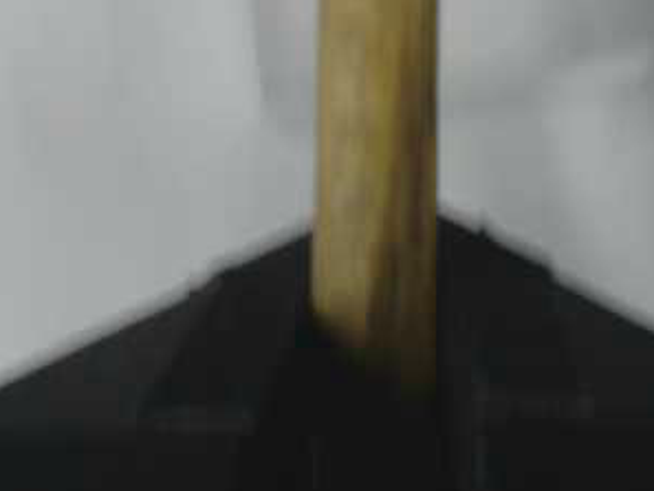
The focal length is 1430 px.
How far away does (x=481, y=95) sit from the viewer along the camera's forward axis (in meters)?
0.220

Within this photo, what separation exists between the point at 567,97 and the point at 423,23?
0.093 metres

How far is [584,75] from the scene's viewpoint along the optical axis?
0.220m

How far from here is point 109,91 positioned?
0.221m

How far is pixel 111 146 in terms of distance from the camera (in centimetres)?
22.0

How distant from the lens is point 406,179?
12.9cm

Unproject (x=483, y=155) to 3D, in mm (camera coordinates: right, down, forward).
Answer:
(24, -14, 218)

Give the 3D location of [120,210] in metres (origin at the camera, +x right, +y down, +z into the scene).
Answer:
(-0.031, -0.005, 0.218)

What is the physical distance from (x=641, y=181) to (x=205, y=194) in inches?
2.61

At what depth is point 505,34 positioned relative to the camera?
0.210 meters

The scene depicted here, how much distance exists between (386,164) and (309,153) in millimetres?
91

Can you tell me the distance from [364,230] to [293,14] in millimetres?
85

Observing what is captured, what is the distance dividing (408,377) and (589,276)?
0.092 meters

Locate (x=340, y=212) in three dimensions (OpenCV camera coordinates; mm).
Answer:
(1, -3, 129)

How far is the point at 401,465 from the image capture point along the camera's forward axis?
0.414ft

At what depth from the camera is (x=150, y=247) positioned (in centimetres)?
21.7

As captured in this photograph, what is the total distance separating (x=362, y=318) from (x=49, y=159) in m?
0.104

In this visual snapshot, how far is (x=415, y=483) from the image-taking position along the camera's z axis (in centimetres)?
12.6
